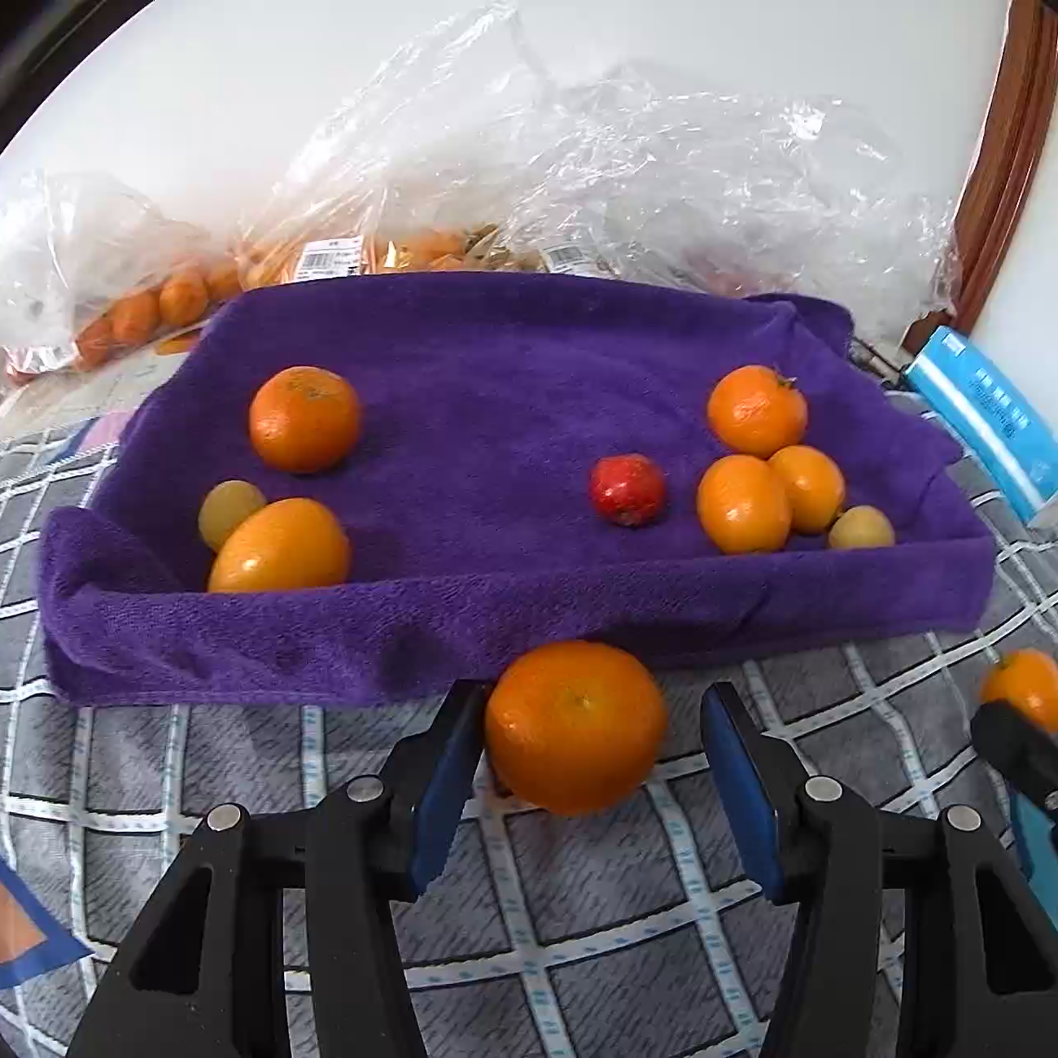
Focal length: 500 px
Camera-to-grey checked cloth range? In cm, please. Return JSON.
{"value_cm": 9}
i wonder if the small red tomato at (x=627, y=487) is wider than 5.1 centimetres
Return JSON.
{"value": false}
Please estimate how far the small red tomato at (x=627, y=487) lies from the grey checked cloth at (x=618, y=931). In cm, please. Return JSON.
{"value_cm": 13}
What's the camera depth reading for the purple towel-lined tray? In cm, please. Return JSON.
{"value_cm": 21}
